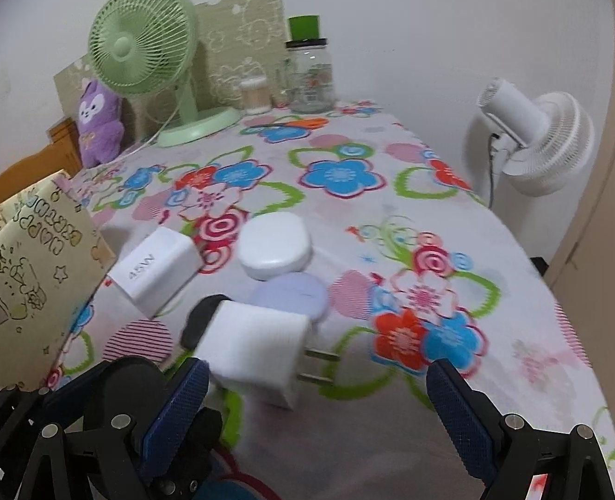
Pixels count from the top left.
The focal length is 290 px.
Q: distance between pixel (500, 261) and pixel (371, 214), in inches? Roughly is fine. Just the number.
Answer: 4
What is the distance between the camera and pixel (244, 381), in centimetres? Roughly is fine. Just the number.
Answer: 11
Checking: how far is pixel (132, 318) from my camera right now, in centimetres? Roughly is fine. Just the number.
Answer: 16
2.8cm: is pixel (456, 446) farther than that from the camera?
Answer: yes
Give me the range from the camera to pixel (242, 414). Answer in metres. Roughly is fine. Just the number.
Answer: 0.11
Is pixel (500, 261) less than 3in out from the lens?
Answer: no
